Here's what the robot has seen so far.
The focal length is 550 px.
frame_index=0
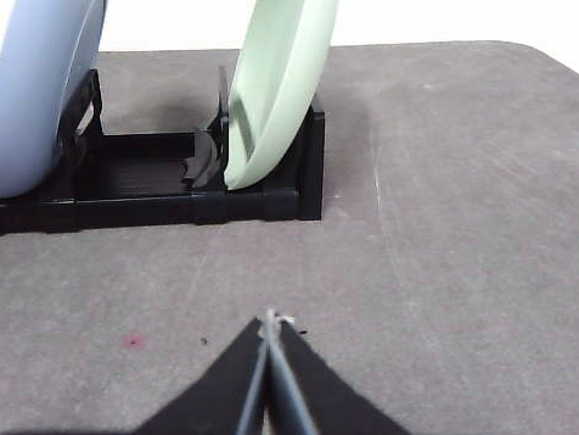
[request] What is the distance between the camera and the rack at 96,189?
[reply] 41 centimeters
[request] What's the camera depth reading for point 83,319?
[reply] 30 centimeters
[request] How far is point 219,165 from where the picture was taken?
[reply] 39 centimeters
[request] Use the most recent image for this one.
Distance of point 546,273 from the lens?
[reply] 34 centimeters
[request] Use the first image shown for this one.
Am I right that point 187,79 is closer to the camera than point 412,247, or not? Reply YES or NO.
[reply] NO
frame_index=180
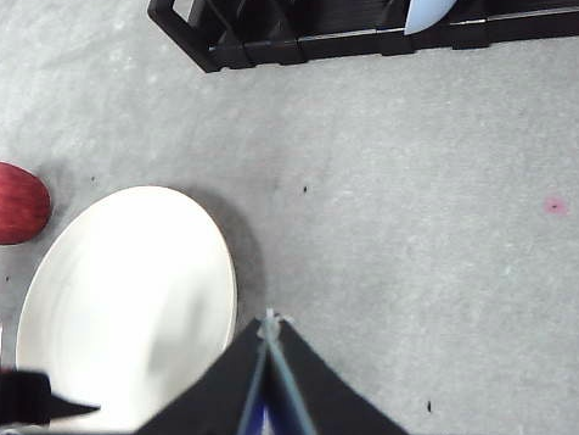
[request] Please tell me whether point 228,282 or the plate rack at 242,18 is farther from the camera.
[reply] the plate rack at 242,18
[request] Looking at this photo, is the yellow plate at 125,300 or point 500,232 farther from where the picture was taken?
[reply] the yellow plate at 125,300
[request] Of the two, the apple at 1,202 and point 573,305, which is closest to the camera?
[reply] point 573,305
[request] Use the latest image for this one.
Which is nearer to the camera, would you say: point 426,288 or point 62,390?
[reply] point 426,288
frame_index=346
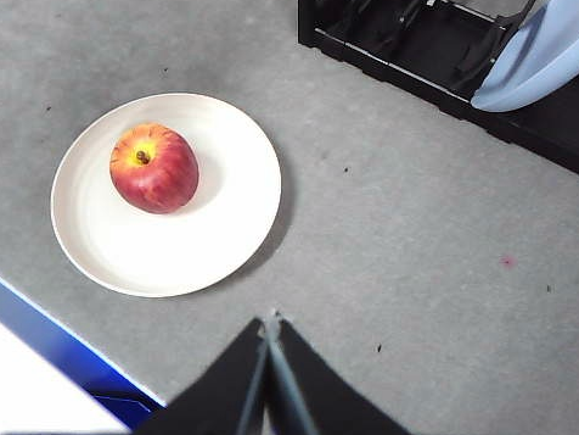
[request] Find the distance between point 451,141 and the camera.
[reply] 52 centimeters
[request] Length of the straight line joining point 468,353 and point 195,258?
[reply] 23 centimeters
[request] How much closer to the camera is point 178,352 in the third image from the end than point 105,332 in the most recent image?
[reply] 16 centimeters
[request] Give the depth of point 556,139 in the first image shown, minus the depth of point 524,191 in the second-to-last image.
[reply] 17 centimeters
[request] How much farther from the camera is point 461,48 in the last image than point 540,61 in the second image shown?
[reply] 21 centimeters
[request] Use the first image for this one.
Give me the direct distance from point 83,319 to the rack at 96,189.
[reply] 14 centimeters
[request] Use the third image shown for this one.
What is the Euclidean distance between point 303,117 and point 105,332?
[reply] 27 centimeters
